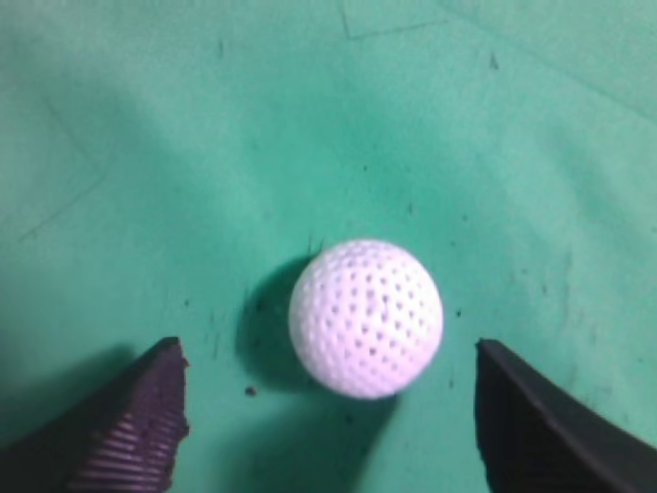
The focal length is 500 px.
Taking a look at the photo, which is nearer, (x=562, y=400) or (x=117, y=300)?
(x=562, y=400)

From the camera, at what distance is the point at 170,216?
15.6 centimetres

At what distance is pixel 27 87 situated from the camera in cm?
15.4

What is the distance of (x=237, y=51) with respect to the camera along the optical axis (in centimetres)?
15.5

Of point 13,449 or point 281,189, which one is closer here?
point 13,449

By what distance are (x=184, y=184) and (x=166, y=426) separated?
77 mm

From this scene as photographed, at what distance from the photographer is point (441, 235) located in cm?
15.8

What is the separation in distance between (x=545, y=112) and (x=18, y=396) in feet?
0.612

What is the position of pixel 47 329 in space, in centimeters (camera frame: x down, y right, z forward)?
(3.1, -8.8, 15.8)

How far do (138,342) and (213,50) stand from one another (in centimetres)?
9.3

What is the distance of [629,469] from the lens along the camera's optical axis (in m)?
0.068

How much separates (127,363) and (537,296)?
13.0cm

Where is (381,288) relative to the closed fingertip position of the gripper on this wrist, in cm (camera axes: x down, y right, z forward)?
(-1.0, 1.4, 0.4)

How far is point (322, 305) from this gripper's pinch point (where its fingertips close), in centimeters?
0.8

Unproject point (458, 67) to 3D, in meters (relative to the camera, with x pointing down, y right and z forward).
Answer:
(-0.050, 0.039, 0.156)

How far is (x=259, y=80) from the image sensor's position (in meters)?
0.155

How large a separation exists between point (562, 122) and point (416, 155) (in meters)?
0.046

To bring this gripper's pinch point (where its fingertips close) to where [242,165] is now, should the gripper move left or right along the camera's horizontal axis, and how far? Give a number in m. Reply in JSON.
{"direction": "left", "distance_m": 0.026}

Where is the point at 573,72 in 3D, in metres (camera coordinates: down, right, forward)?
(-0.048, 0.075, 0.157)

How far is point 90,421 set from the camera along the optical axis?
79 millimetres

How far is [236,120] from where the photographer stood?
0.510ft

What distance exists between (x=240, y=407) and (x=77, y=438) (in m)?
0.090

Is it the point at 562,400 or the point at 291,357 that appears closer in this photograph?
the point at 562,400

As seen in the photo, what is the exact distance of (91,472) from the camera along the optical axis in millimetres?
72

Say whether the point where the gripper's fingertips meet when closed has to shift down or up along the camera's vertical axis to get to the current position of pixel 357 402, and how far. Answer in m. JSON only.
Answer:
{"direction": "down", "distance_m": 0.030}
